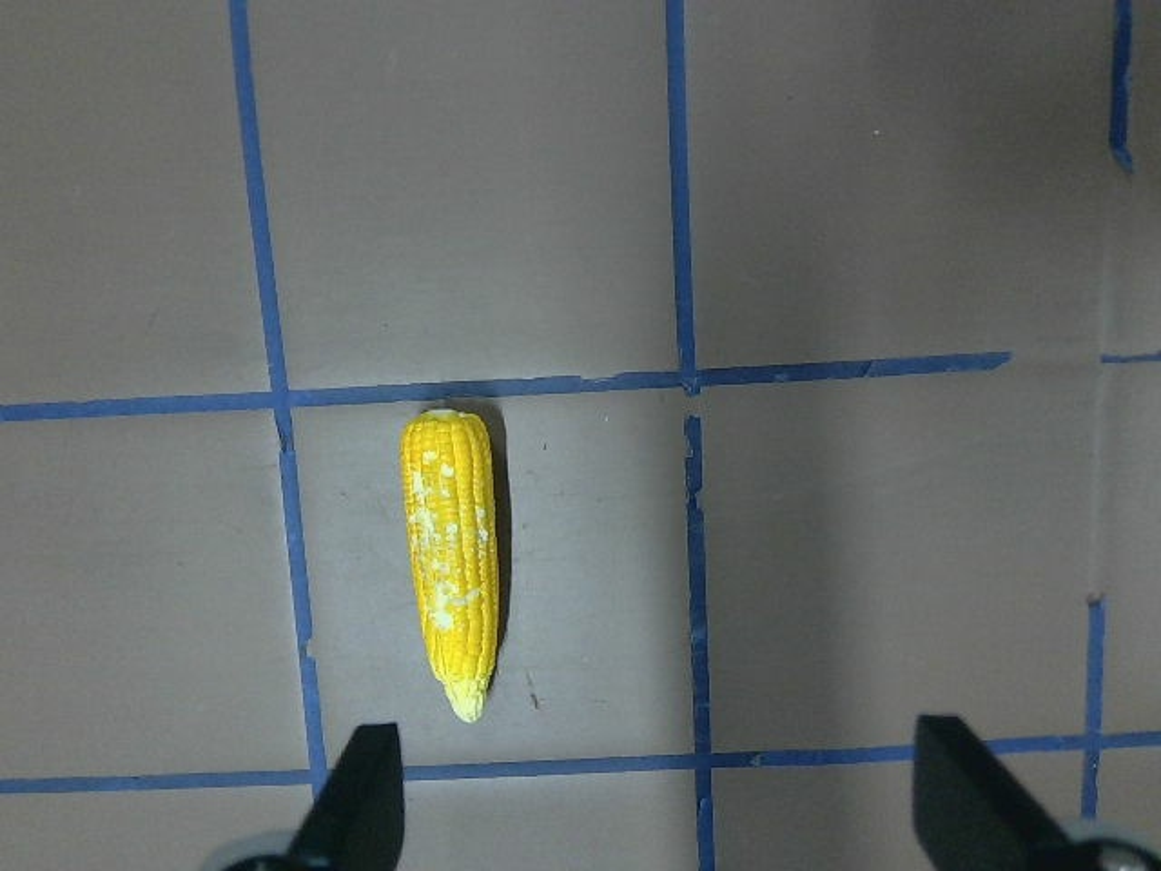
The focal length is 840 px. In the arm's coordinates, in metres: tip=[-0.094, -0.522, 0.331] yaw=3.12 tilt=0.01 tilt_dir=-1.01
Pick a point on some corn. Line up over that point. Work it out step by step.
Corn: at (445, 454)
Spot straight below the gripper: (615, 478)
Error right in the image ≈ -0.089 m
Error up in the image ≈ 0.022 m
Image right, in the arm's axes = (cos(yaw), sin(yaw)) = (cos(3.12), sin(3.12)) = (-1.000, 0.022)
Image up, in the arm's axes = (-sin(yaw), cos(yaw)) = (-0.022, -1.000)
Move = error right × image right + error up × image up = -0.089 × (-1.000, 0.022) + 0.022 × (-0.022, -1.000) = (0.089, -0.024) m
Target = tip + move = (-0.094, -0.522) + (0.089, -0.024) = (-0.005, -0.546) m
Length of the move = √(0.089² + (-0.024)²) = 0.092 m
Already lined up (within 0.02 m)? 0.092 ≥ 0.02, so no
